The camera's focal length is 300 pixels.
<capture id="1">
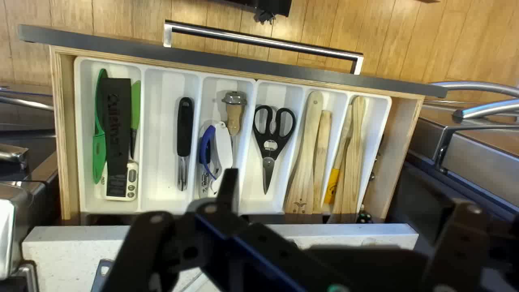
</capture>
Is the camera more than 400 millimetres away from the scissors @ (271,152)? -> yes
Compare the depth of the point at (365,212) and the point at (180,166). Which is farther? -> The point at (365,212), I'd say.
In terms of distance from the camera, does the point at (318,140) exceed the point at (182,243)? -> yes
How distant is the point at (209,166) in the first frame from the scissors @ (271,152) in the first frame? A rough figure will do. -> Straight line: 126 millimetres.
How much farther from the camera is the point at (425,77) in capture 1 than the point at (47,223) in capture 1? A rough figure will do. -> 574 millimetres behind.
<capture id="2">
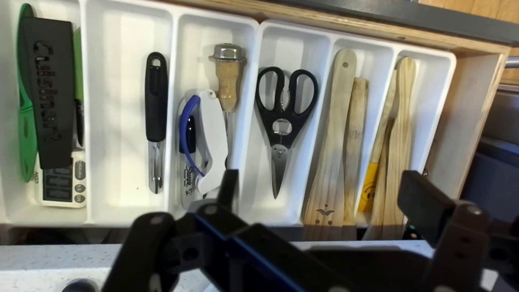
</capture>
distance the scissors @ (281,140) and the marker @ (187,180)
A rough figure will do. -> approx 143 millimetres
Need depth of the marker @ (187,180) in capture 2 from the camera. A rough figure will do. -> It's about 411 millimetres away.
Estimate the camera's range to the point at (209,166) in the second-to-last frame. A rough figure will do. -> It's about 582 millimetres away.
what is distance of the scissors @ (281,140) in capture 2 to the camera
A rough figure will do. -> The depth is 422 millimetres.
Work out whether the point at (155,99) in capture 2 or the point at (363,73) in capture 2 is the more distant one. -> That's the point at (363,73) in capture 2.
